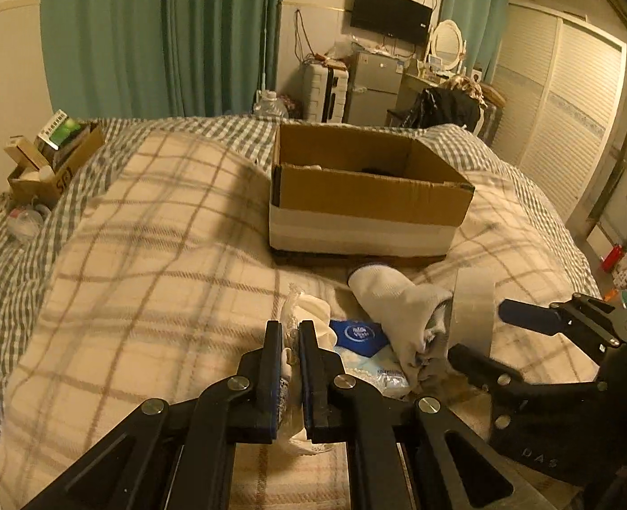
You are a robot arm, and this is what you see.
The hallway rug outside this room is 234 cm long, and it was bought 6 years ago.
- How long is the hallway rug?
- The hallway rug is 234 cm long.
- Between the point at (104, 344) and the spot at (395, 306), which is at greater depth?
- The spot at (395, 306).
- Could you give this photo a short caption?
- Robot grippers reach over a plaid-covered bed with a box and a few soft items on it.
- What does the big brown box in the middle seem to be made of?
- It seems to be made of cardboard.
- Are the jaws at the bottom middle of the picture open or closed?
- Nearly closed, with a small gap
